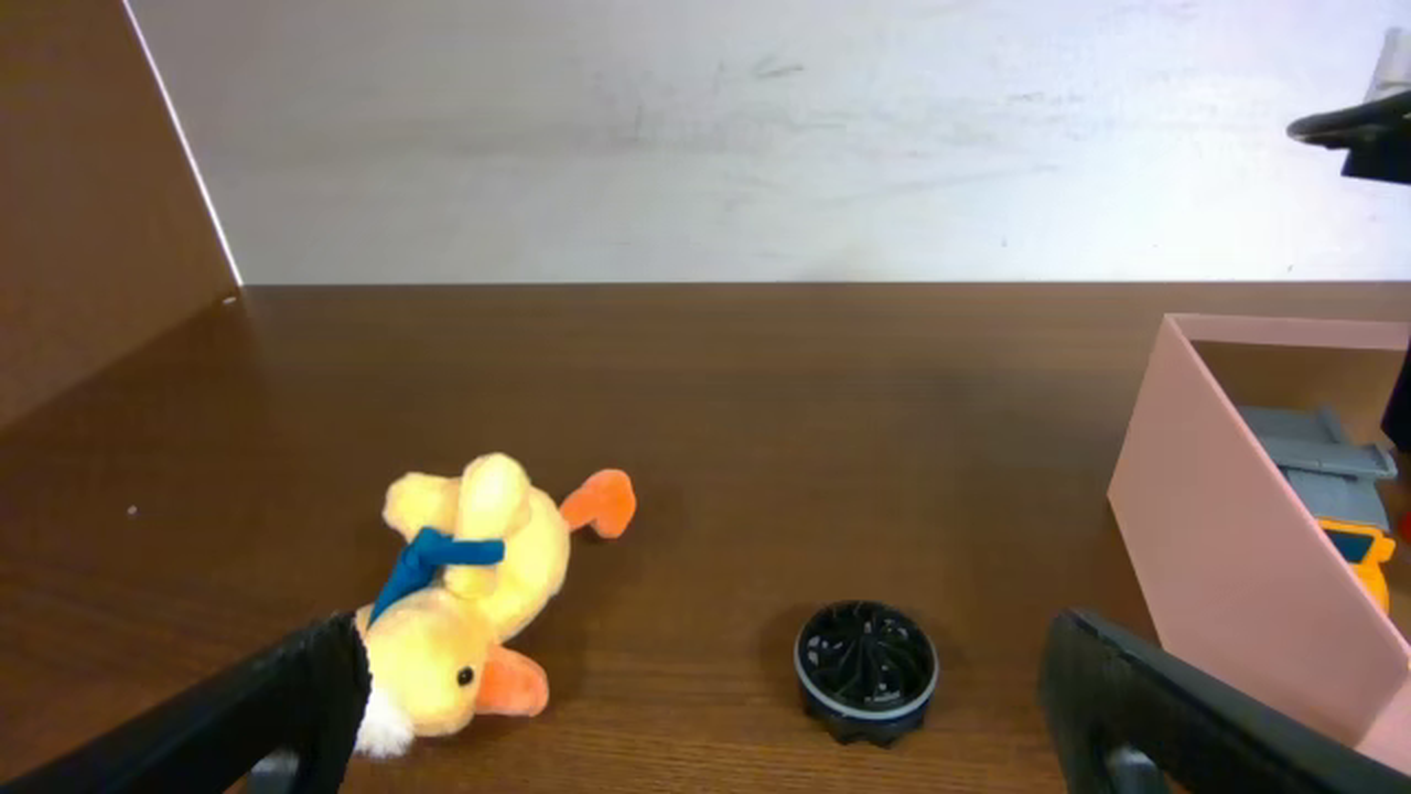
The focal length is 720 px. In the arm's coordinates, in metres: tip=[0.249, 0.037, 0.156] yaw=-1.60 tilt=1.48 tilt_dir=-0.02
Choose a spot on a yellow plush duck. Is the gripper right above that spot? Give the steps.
Yellow plush duck: at (481, 526)
Going straight down, the gripper lands: below the picture
Offset right in the picture ≈ -0.092 m
Offset up in the picture ≈ 0.146 m
Picture right, in the arm's axes = (cos(yaw), sin(yaw)) = (cos(-1.60), sin(-1.60)) = (-0.029, -1.000)
Picture up, in the arm's axes = (-sin(yaw), cos(yaw)) = (1.000, -0.029)
Move = offset right × picture right + offset up × picture up = -0.092 × (-0.029, -1.000) + 0.146 × (1.000, -0.029) = (0.149, 0.088) m
New position = tip + move = (0.249, 0.037) + (0.149, 0.088) = (0.398, 0.125) m
Distance to move = √(0.149² + 0.088²) = 0.173 m
Lined up (within 0.02 m)? 0.173 ≥ 0.02, so no
